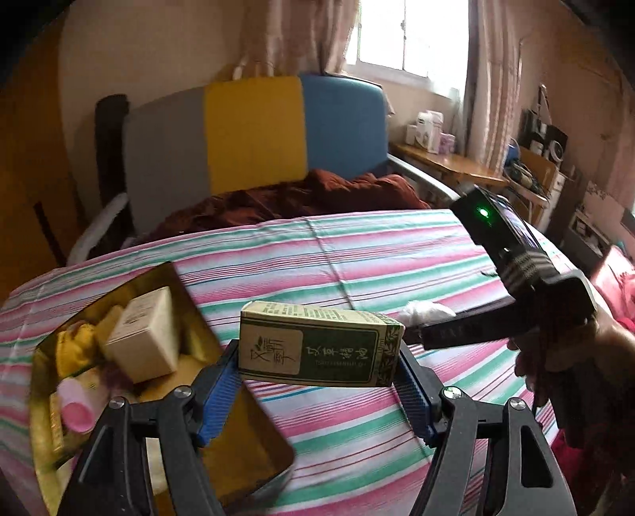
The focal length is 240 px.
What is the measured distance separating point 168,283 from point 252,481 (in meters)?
0.254

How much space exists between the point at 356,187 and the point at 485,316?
0.561 meters

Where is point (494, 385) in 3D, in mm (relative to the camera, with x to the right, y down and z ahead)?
(209, 126, 207)

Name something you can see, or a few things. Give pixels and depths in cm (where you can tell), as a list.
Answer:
- green box (317, 348): 9.6 cm
- pink bottle (77, 404)
- cream box (143, 333): 16.2 cm
- gold tin (254, 432)

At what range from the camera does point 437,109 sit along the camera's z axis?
1.139 metres

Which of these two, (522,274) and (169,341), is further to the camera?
(169,341)

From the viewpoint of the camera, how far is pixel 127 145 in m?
0.640

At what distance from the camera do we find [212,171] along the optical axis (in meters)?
0.798

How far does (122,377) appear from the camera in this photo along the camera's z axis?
0.172 m

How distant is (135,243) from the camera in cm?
77.2

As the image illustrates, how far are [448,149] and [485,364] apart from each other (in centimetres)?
140.2

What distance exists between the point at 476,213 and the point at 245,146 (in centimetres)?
87.5

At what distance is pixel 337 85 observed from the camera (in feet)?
2.505

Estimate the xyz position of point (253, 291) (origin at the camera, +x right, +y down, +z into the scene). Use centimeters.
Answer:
(-8.3, 1.9, 31.3)

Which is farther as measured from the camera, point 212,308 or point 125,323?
point 212,308

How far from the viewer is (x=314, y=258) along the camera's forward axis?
37.0 cm

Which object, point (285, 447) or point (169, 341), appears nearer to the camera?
point (285, 447)

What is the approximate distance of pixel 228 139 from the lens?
0.756 m
